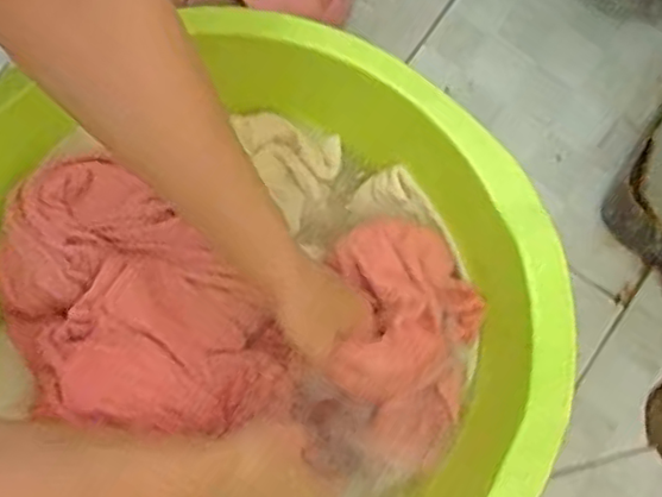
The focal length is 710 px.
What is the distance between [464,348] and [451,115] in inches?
6.86

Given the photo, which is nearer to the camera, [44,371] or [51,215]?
[44,371]

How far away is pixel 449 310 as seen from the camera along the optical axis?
53.4 centimetres

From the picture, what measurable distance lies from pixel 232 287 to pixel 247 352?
0.171 ft

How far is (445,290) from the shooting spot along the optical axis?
0.537 meters

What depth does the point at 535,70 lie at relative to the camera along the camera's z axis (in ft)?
2.317

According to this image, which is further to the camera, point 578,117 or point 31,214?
point 578,117

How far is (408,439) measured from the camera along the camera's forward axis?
532 mm

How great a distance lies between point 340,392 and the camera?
0.545m

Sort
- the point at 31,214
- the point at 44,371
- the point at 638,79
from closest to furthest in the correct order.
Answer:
1. the point at 44,371
2. the point at 31,214
3. the point at 638,79

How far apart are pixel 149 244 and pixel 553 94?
0.422 m

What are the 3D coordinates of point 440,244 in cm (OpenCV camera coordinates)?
(8.6, -0.3, 54.7)

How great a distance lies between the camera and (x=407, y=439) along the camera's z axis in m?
0.532

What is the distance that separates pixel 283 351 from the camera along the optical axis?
0.555m

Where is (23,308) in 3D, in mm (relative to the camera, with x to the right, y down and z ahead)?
(-217, 43, 514)

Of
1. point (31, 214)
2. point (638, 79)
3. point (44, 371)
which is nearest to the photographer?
point (44, 371)

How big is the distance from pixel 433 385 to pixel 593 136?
12.57 inches

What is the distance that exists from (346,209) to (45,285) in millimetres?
224

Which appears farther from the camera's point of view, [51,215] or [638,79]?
[638,79]

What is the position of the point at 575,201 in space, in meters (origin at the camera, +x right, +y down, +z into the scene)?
(0.243, -0.046, 0.688)

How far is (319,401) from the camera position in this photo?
54.6 cm

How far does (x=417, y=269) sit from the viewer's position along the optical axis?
1.780ft

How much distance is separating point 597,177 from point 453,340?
0.868 feet
